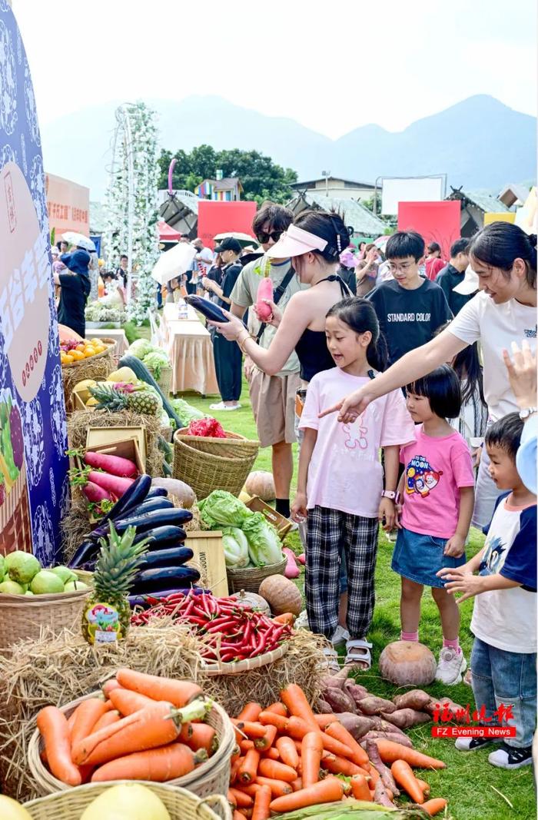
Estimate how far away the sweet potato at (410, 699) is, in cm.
375.0
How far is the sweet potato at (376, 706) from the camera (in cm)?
367.8
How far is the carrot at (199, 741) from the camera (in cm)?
210.0
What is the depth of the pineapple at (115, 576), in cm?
263.3
